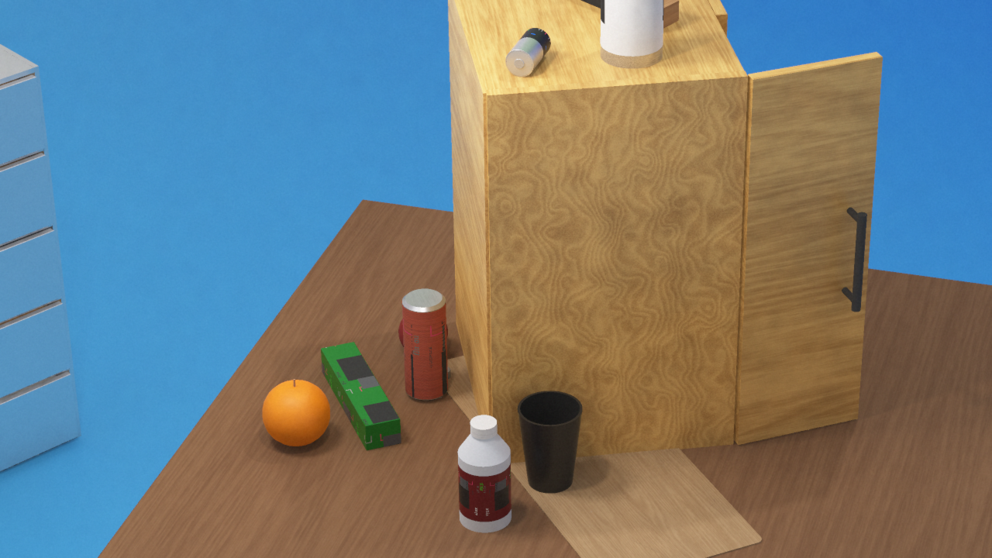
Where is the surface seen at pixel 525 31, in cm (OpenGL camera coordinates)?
(3.4, 28.3, -289.1)

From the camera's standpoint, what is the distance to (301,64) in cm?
594.9

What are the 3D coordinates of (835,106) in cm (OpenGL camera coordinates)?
(38.0, 19.3, -283.1)

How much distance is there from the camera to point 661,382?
9.726ft

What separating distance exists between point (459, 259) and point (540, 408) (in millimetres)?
289

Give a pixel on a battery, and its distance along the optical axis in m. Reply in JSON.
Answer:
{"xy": [528, 52], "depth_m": 2.771}

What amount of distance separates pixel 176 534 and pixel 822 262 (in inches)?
31.71

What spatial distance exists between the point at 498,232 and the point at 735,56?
329mm

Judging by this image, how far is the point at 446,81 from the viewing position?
19.219ft

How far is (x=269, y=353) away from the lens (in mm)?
3217

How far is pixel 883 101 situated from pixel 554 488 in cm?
299.0

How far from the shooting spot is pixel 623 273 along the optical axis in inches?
113.53

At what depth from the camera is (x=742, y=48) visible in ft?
19.661

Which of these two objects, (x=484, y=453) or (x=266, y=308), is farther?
(x=266, y=308)

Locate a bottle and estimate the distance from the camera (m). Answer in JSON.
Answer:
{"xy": [484, 478], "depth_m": 2.837}

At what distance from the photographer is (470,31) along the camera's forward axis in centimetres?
289.3

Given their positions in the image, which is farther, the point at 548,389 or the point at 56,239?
the point at 56,239

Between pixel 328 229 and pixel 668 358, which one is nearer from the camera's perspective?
pixel 668 358

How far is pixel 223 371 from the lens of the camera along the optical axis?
15.684ft
